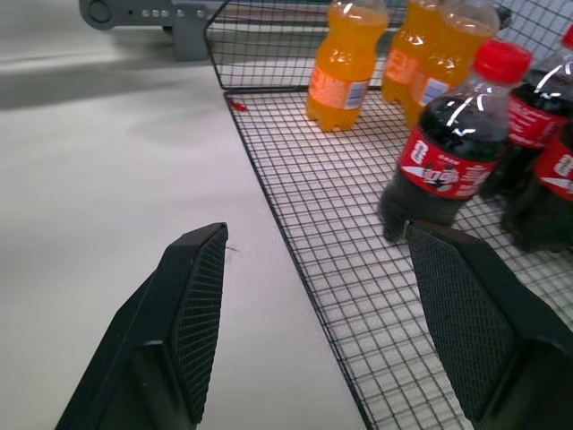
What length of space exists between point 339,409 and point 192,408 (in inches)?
6.45

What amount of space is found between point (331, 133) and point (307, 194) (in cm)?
10.9

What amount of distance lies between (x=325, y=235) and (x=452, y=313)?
8.64 inches

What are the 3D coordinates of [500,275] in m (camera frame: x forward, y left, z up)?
(0.068, -0.042, -0.012)

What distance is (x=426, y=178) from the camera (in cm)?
24.9

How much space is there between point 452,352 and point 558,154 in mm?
260

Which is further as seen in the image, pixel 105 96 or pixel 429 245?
pixel 105 96

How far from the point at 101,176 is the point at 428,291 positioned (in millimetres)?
291

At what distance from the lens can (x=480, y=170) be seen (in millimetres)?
237

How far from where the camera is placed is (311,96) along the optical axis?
1.256ft

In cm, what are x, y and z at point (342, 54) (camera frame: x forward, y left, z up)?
(33.9, -5.7, 15.4)

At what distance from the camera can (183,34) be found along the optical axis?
436 millimetres

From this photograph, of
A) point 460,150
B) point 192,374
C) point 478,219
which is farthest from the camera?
point 478,219

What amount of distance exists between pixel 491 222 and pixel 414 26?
0.754 ft

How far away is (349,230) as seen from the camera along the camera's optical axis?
0.303 metres

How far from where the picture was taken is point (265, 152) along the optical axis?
359 mm

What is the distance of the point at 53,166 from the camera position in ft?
0.985

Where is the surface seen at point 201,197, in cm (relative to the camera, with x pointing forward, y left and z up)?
(30.3, 6.9, 1.4)

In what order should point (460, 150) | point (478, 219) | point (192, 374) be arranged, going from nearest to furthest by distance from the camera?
1. point (192, 374)
2. point (460, 150)
3. point (478, 219)

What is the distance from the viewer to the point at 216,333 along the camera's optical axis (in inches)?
3.33

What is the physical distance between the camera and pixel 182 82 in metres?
0.425

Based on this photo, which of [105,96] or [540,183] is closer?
[540,183]

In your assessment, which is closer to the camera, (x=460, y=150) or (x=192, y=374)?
(x=192, y=374)
